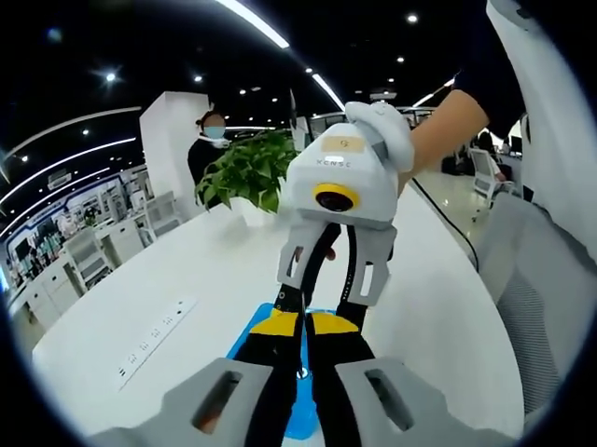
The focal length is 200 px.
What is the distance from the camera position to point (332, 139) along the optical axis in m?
0.107

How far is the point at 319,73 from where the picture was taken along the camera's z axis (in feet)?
11.180

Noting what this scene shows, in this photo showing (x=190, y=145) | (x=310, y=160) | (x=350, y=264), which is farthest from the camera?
(x=190, y=145)

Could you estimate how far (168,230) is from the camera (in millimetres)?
2074

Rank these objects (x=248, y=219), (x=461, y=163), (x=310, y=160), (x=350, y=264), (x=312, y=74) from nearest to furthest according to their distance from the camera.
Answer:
(x=310, y=160) → (x=350, y=264) → (x=248, y=219) → (x=312, y=74) → (x=461, y=163)

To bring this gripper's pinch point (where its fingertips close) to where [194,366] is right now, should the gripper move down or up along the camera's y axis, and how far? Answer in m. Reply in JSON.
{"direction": "down", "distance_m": 0.156}

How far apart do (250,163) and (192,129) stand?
3169 millimetres

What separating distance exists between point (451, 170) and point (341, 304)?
5710 mm

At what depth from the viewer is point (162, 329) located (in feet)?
0.895

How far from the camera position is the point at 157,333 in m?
0.259

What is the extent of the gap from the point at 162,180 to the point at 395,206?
363.1 cm

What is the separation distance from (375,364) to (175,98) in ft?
12.479

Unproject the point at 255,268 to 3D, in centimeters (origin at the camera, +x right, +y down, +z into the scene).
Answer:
(-11.3, 10.6, 45.1)

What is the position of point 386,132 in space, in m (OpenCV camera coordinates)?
(0.049, -0.054, 0.099)

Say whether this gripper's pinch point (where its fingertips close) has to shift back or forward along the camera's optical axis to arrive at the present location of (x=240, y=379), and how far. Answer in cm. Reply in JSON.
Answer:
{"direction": "back", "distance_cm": 6.7}

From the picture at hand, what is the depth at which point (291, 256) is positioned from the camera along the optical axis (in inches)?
6.35

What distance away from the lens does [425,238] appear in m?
0.428

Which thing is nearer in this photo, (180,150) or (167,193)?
(167,193)

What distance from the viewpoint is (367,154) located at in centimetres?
9.8

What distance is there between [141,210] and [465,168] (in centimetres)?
678.7

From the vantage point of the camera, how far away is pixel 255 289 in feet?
1.242

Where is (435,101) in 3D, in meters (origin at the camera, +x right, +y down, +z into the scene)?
(4.073, -3.764, 4.148)

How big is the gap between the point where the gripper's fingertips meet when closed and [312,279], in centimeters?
4.5

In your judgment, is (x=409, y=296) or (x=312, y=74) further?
(x=312, y=74)

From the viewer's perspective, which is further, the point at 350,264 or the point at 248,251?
the point at 248,251

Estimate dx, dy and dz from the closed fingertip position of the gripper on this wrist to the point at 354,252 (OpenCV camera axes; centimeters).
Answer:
(3.6, -3.7, 3.0)

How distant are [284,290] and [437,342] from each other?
0.227 meters
